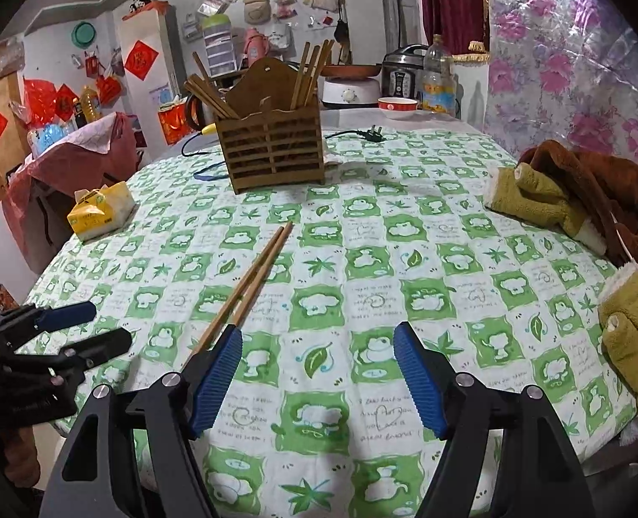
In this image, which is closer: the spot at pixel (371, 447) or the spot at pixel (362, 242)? the spot at pixel (371, 447)
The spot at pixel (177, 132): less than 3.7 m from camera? yes
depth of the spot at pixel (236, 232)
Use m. 0.30 m
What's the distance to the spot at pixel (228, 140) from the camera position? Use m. 0.32 m
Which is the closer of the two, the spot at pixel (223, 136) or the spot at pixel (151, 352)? the spot at pixel (151, 352)
